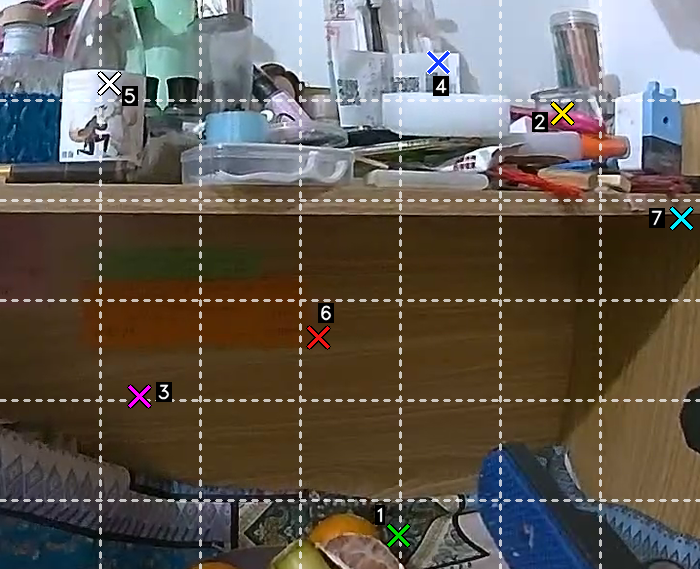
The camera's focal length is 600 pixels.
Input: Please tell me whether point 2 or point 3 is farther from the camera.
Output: point 3
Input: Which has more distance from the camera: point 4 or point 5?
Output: point 4
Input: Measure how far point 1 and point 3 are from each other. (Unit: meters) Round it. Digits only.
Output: 0.30
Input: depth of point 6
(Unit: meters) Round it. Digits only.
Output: 0.56
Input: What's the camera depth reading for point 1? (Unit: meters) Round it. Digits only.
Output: 0.58
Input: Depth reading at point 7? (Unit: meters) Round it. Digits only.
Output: 0.49
